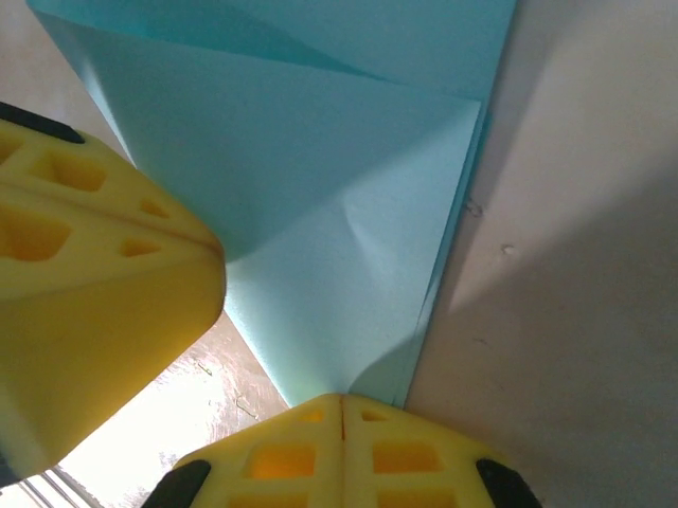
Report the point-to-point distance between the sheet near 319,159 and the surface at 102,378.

About 4.9 cm, straight-line.

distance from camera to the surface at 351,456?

6.5 cm, roughly.

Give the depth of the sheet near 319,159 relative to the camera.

7.5 cm or so.

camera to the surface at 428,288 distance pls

Depth: 7.3 cm.

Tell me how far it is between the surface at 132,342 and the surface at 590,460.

7.5 cm

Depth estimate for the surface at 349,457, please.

I'd say 6.5 cm.

